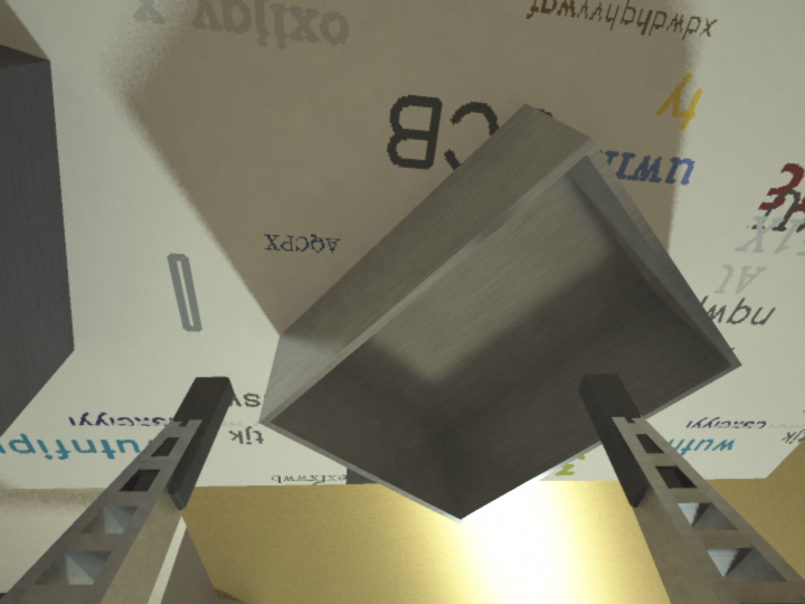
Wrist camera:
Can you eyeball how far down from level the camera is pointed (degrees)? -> 55
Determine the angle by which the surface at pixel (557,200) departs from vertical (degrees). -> 90
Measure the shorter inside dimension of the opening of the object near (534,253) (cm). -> 11.7
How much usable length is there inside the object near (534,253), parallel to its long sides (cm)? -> 14.2
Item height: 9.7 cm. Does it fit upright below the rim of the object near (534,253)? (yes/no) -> no
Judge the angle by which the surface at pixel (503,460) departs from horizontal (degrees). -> 90
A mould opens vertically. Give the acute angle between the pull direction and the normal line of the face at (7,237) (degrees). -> 90
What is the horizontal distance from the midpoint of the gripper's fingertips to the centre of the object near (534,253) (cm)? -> 5.3
